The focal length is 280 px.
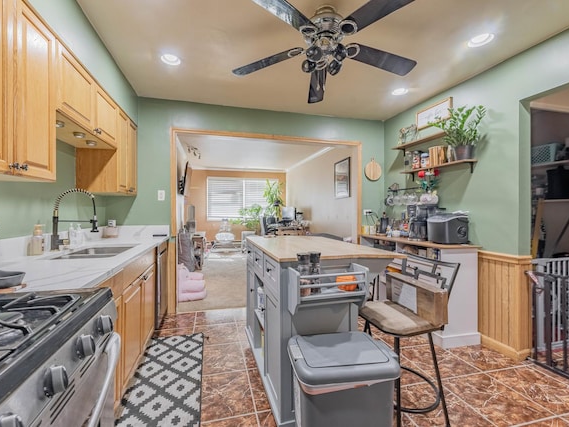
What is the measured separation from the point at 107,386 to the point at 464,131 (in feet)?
10.5

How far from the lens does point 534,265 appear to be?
2421mm

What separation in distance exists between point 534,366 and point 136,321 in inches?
118

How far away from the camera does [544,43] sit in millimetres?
2173

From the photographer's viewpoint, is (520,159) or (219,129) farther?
(219,129)

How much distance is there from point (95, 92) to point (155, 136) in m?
1.19

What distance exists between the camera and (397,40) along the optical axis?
2147mm

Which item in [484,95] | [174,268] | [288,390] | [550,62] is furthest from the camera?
[174,268]

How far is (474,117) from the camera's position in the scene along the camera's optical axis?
2.69m

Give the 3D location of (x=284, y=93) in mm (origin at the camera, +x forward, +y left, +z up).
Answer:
(3035, 7, 1309)

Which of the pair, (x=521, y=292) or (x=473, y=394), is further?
(x=521, y=292)

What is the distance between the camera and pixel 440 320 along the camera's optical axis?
1426mm

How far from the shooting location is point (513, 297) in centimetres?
236

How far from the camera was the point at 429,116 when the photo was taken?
124 inches

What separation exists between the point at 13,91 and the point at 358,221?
11.7 ft

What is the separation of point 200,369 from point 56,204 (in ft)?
5.31

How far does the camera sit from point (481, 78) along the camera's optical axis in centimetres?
264

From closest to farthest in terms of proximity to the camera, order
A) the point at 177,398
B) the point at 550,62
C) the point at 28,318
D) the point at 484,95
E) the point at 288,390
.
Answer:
the point at 28,318
the point at 288,390
the point at 177,398
the point at 550,62
the point at 484,95

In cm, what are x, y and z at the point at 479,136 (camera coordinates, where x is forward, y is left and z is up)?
(265, -180, 71)

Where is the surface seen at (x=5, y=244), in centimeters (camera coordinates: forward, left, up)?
(154, 161, -18)

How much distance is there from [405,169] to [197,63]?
102 inches

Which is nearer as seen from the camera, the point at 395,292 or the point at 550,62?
the point at 395,292

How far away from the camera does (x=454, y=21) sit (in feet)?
6.32
